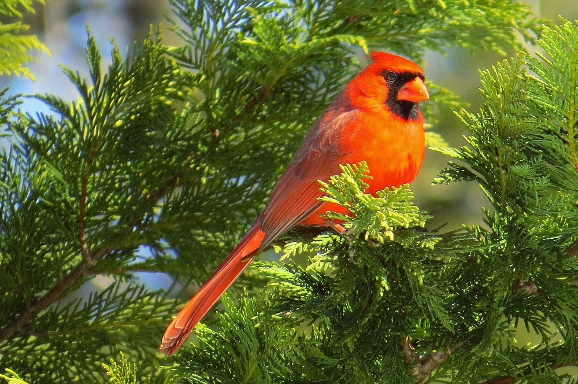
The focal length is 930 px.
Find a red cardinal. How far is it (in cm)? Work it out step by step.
Position in the image: (325, 147)
Edges: (159, 348), (422, 73)
Size in pixels = √((422 - 159)² + (348 - 73)²) = 381 px
True size ≈ 21.0 cm
Distance = focal length × true size / size in pixels = 930 × 21.0 / 381 = 51.3 cm
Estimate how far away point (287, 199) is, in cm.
50.6
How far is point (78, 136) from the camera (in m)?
0.50
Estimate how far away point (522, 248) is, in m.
0.41
